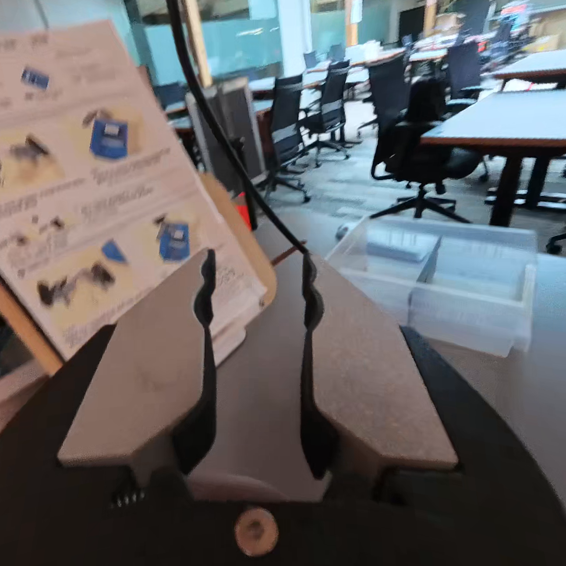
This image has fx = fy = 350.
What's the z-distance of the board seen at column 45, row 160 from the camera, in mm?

Close to 390 millimetres.

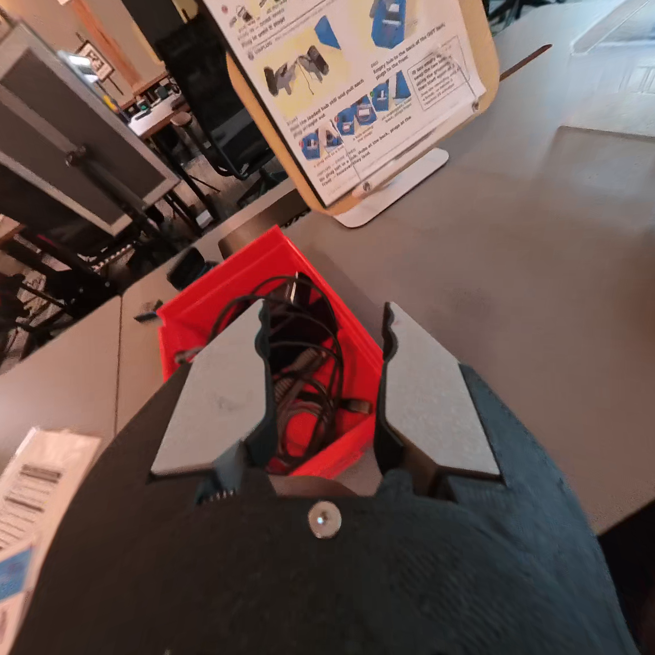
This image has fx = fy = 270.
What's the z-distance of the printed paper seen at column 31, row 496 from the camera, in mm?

Close to 437 millimetres.

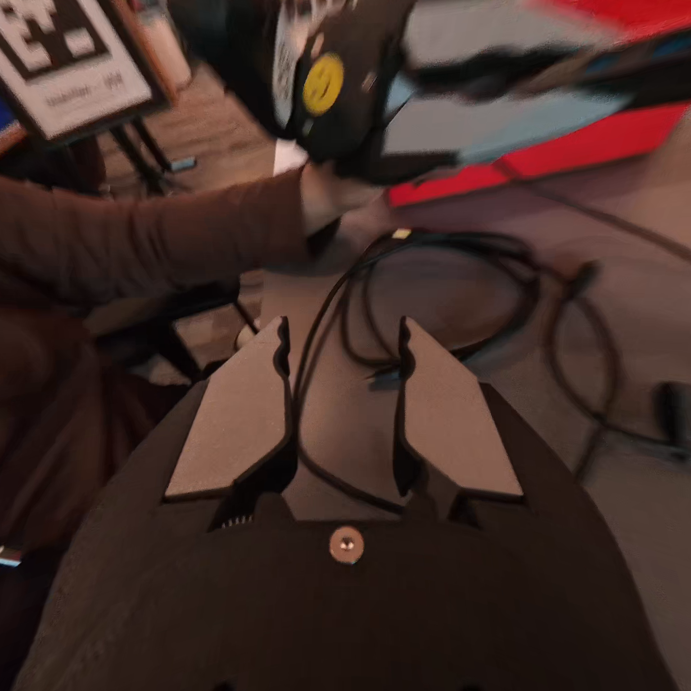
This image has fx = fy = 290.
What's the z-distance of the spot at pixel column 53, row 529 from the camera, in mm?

Close to 210 millimetres.

